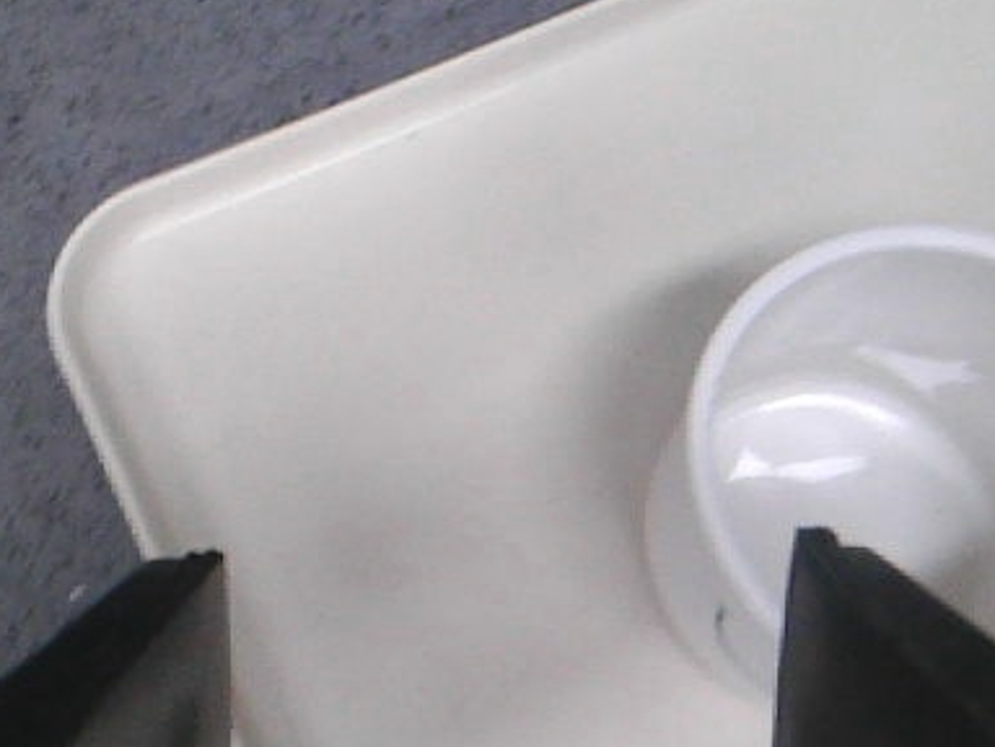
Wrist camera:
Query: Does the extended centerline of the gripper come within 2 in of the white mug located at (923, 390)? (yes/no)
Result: no
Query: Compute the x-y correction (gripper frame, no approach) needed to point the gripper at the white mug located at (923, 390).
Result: Shift 10.3 cm to the right and 4.6 cm down.
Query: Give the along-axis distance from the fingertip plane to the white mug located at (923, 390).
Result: 18.5 cm or so.
